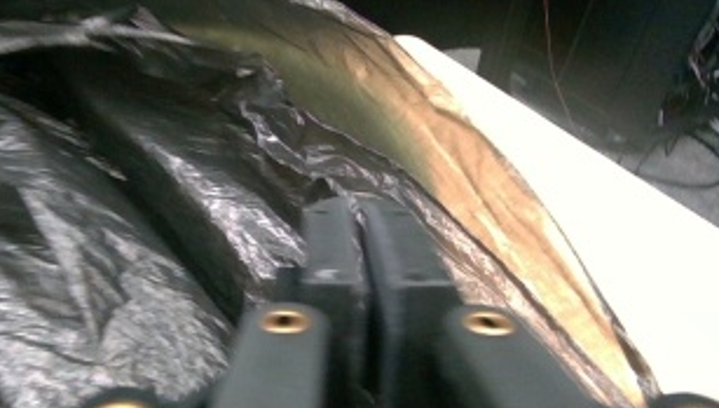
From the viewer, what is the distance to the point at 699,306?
383mm

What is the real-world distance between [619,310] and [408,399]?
346 mm

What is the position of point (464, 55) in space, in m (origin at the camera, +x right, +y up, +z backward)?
(0.322, 0.464, -1.628)

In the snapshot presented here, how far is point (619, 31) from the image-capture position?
1.460 metres

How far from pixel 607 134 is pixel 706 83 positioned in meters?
0.324

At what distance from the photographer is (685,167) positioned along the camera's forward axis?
65.44 inches

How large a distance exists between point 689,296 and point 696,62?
1.504 meters

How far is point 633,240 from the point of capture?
427 millimetres

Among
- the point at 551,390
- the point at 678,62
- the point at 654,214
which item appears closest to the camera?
the point at 551,390

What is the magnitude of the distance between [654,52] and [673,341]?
1.331 metres

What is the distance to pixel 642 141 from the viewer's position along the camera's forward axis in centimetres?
160.9

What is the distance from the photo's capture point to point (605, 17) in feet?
4.779

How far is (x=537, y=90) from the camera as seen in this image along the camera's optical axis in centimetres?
167.2

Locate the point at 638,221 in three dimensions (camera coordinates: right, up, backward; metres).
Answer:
(0.227, -0.014, -0.445)

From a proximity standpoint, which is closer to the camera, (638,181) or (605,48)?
(638,181)

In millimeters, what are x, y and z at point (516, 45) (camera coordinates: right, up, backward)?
(470, 481, -1601)

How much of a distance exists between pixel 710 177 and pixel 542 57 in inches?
24.11

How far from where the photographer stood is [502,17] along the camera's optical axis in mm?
1544

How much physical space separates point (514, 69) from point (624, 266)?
137.5cm

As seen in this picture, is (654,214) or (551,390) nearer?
(551,390)

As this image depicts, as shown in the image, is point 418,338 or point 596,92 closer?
point 418,338

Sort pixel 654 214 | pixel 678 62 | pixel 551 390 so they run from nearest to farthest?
pixel 551 390 → pixel 654 214 → pixel 678 62

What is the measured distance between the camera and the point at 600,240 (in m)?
0.424
